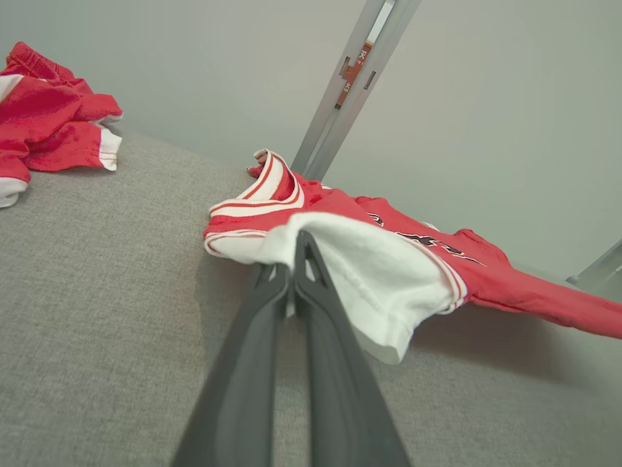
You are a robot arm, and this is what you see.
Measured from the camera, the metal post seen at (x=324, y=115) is 642 mm away.
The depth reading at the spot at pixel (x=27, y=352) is 132 mm.
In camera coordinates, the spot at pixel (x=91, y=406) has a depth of 130 mm.
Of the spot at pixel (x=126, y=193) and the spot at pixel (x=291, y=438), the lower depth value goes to the spot at pixel (x=291, y=438).
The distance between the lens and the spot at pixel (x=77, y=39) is 487 mm.
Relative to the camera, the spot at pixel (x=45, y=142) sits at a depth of 222 mm.
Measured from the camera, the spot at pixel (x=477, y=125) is 687 mm away.
